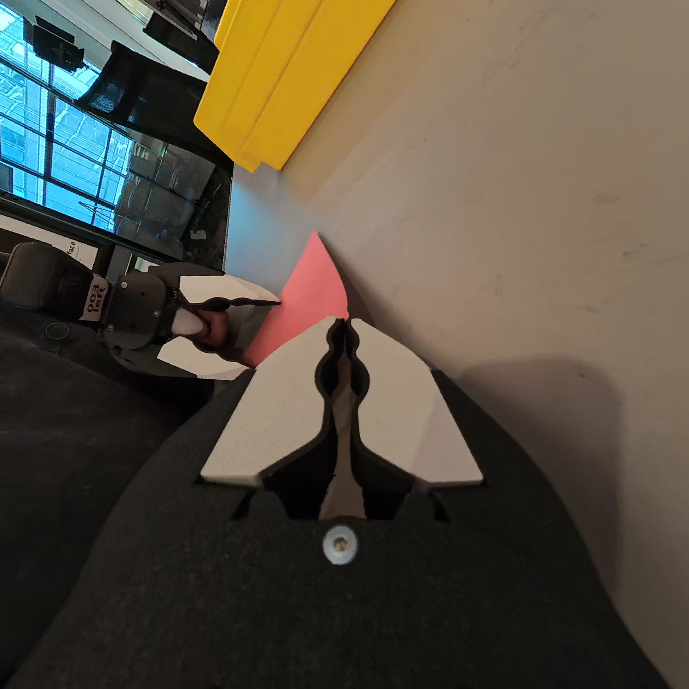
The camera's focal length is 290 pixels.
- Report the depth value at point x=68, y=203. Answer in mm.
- 4098 millimetres, roughly.
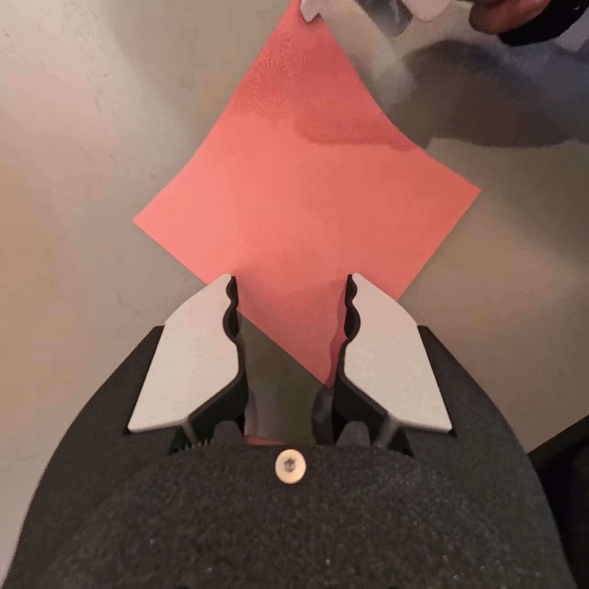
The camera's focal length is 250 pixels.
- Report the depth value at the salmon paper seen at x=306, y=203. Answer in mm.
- 153 millimetres, roughly.
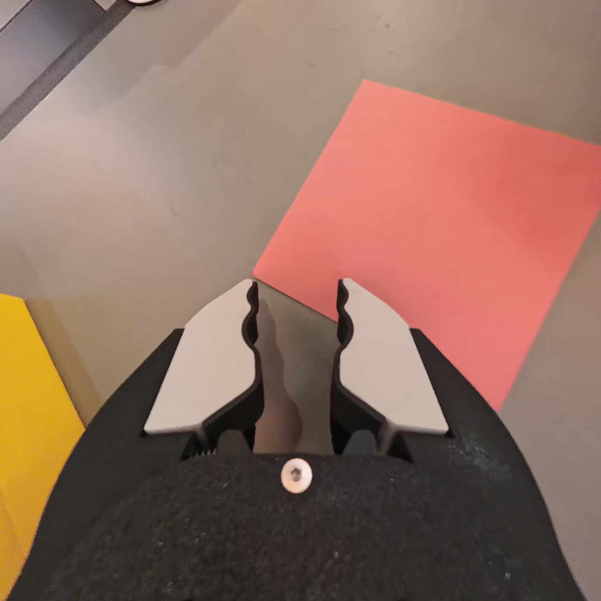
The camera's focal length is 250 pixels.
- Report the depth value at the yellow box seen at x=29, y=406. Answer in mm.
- 144 millimetres, roughly.
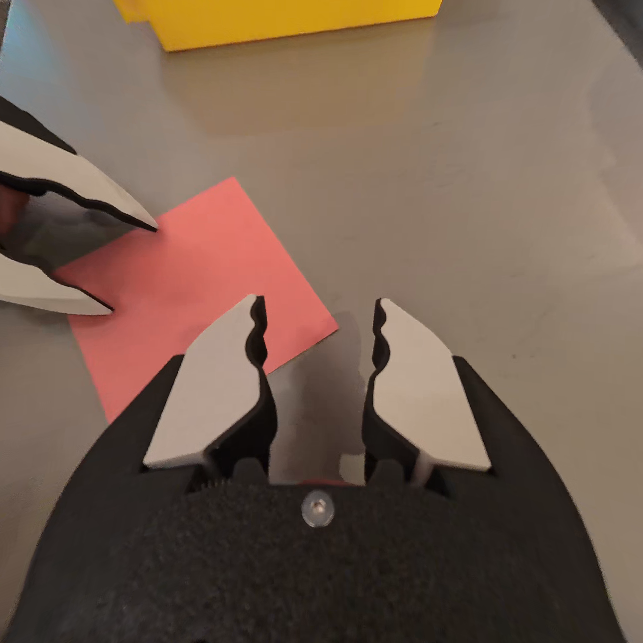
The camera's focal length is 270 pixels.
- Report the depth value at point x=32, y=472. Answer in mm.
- 162 millimetres, roughly.
